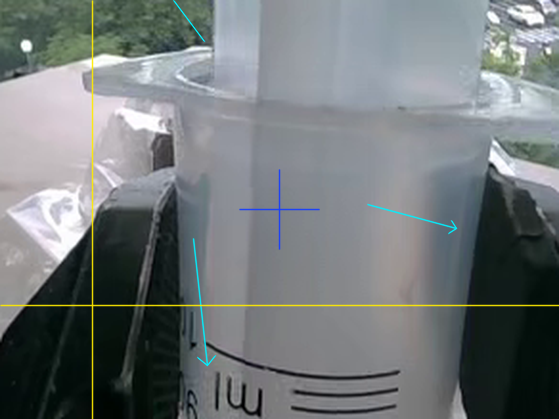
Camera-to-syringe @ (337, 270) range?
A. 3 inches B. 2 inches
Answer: A
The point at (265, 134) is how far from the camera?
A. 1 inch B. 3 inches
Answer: B
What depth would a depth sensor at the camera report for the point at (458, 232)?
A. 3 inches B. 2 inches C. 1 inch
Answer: A
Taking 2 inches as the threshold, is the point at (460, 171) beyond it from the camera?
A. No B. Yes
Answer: B
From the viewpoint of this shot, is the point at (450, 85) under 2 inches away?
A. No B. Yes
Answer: A
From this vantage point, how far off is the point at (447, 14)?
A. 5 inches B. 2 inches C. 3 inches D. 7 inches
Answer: C
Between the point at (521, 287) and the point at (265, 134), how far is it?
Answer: 1 inch
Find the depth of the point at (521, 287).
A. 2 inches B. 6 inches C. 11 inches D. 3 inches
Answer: D
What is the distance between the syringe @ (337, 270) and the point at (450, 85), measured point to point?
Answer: 1 inch
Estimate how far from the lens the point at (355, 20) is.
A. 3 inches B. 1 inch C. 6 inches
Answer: A
